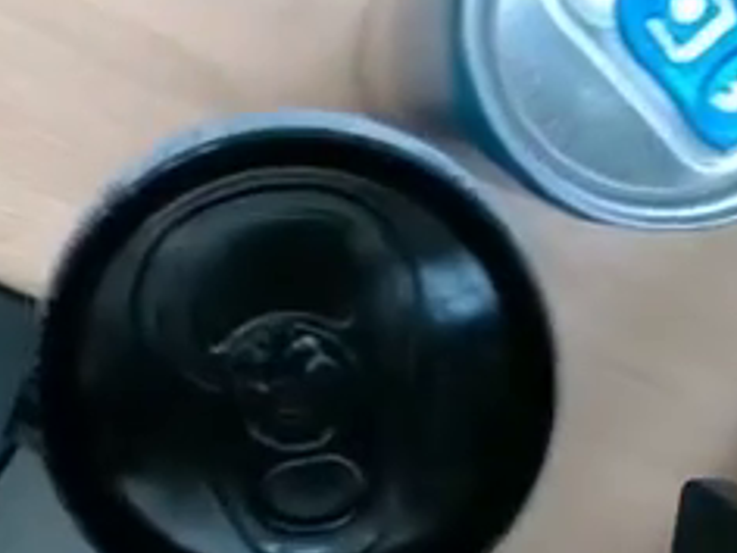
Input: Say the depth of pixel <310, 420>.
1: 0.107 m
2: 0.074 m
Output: 1
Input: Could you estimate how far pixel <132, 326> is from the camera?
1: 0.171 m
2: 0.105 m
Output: 2
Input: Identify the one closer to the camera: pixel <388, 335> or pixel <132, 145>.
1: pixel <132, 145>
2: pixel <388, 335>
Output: 2
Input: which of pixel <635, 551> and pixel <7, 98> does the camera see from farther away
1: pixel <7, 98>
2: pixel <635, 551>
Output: 2
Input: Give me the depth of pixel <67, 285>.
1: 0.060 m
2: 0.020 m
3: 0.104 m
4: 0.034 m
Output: 3
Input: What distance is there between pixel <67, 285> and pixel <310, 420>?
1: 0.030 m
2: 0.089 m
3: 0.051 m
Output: 1
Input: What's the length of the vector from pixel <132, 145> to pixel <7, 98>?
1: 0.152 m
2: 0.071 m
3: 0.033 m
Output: 3
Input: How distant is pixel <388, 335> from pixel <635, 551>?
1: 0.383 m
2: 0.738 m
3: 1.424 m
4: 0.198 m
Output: 4
